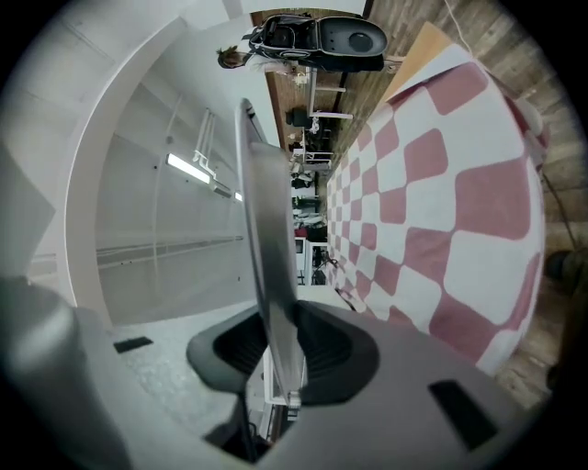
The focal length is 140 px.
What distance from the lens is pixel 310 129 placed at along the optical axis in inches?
111.98

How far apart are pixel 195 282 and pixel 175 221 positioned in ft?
5.724

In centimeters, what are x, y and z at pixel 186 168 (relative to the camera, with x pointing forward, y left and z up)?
(207.8, 182.8, 124.5)

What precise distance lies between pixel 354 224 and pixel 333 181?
32.6cm

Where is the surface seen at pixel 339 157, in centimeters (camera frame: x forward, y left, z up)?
(268.2, -115.4, 172.0)

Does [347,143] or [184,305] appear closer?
[347,143]

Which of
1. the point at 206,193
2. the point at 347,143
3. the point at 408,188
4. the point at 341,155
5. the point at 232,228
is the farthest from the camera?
the point at 232,228

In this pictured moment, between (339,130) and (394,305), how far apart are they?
134.33 inches

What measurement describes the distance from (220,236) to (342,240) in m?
4.570

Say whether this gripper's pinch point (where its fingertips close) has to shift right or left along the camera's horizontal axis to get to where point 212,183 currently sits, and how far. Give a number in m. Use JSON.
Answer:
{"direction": "left", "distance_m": 1.733}

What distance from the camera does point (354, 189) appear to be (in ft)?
1.355

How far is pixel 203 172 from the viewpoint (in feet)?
8.579

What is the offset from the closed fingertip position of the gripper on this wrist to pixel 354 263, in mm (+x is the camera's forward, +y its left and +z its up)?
(309, -224, -37)

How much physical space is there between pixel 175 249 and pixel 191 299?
149.2 centimetres

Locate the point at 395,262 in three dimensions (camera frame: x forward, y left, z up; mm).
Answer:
(217, -203, -49)

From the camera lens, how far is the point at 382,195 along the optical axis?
0.259 meters

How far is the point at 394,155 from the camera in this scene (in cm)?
20.1

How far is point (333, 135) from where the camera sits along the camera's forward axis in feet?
9.340

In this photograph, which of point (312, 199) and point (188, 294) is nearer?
point (188, 294)

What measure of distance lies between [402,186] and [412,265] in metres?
0.135

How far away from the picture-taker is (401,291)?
192 millimetres

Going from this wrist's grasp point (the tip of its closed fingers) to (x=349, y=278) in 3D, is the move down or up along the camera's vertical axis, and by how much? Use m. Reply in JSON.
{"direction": "down", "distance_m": 0.094}

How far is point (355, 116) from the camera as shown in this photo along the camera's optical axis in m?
1.654

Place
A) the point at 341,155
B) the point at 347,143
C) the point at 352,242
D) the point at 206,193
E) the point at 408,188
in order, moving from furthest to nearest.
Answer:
the point at 206,193
the point at 341,155
the point at 347,143
the point at 352,242
the point at 408,188

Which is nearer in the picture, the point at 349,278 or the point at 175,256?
the point at 349,278

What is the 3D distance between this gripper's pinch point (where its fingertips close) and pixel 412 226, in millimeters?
231

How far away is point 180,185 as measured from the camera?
8.451ft
